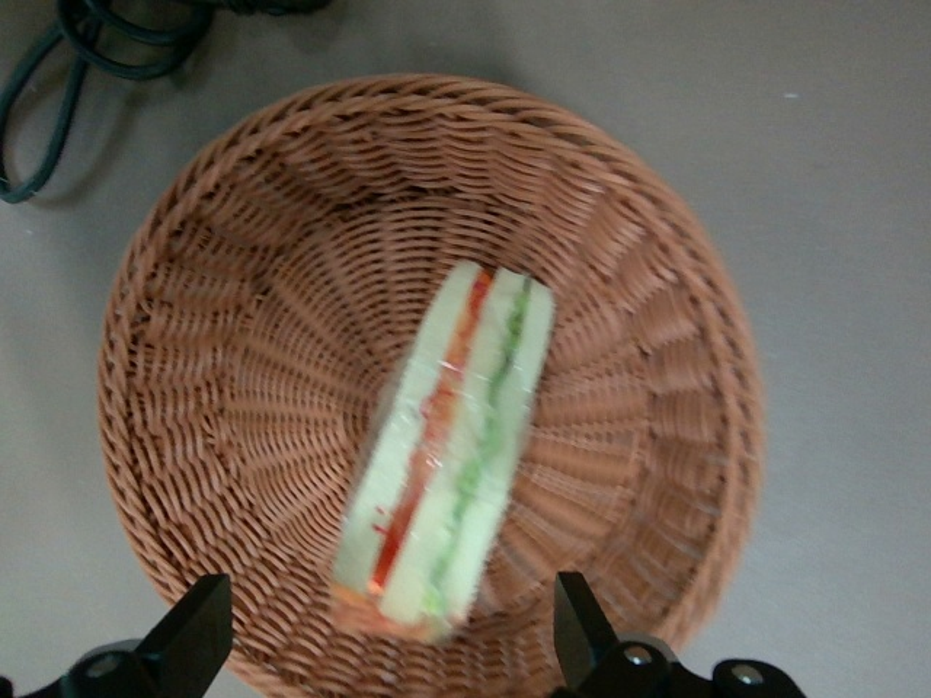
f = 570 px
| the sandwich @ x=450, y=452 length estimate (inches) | 6.0 |
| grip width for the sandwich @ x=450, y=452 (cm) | 5.7 |
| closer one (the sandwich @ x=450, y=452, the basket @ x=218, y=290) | sandwich |
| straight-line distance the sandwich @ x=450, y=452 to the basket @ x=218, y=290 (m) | 0.149 |
